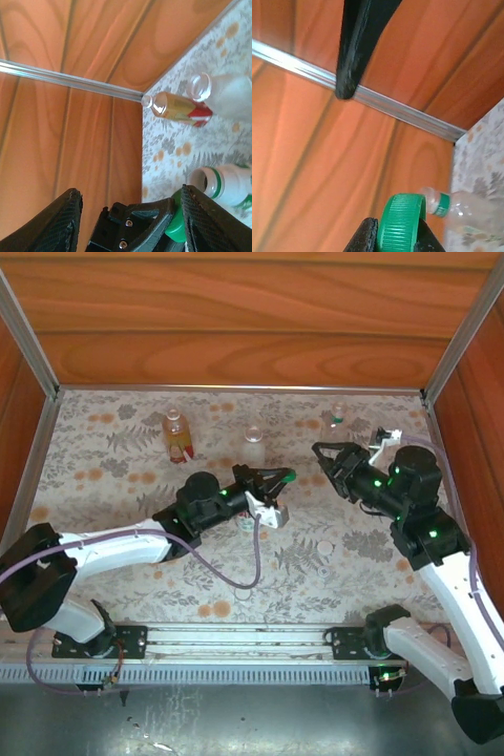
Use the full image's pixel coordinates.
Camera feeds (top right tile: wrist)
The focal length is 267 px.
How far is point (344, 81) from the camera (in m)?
0.115
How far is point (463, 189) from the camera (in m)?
0.637
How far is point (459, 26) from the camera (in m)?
0.567
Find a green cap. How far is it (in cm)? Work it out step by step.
Pixel: (397, 250)
Endpoints: (376, 246), (413, 251)
Size in the image = √((413 - 376)² + (251 - 246)²) = 37 px
Physical size ≈ 1.1 cm
Depth = focal length × physical size / size in the image = 267 × 1.1 / 37 = 7.9 cm
